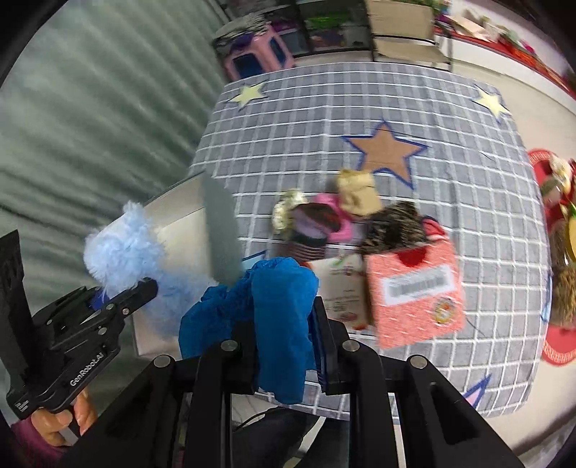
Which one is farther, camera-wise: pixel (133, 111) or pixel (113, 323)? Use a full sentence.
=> Of pixel (133, 111) and pixel (113, 323), the one with the larger depth is pixel (133, 111).
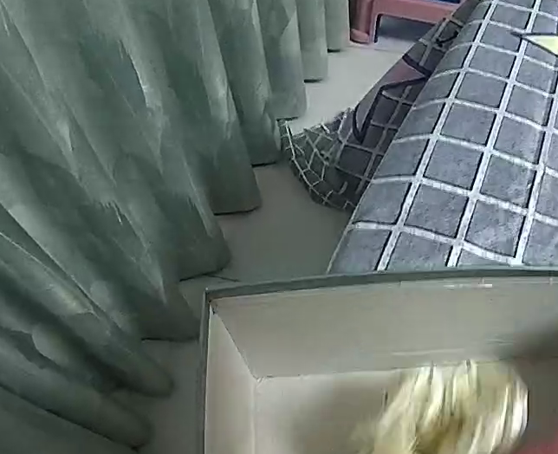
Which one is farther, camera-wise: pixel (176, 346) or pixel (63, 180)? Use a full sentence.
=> Of pixel (176, 346) and pixel (63, 180), the one with the larger depth is pixel (176, 346).
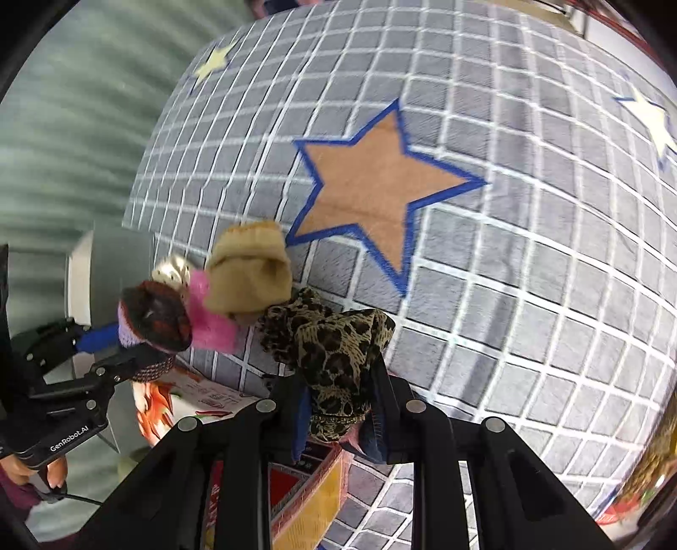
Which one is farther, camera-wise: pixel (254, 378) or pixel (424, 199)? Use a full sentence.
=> Of pixel (254, 378) and pixel (424, 199), the one with the larger depth is pixel (254, 378).
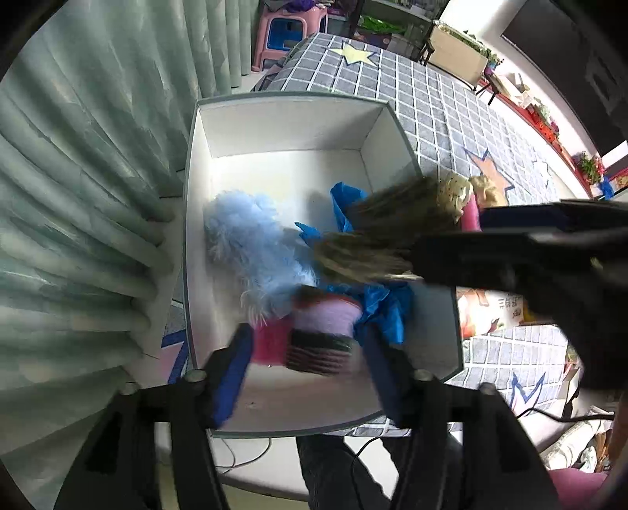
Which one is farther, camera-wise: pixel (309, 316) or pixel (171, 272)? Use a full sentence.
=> Of pixel (309, 316) and pixel (171, 272), the one with the larger depth is pixel (171, 272).
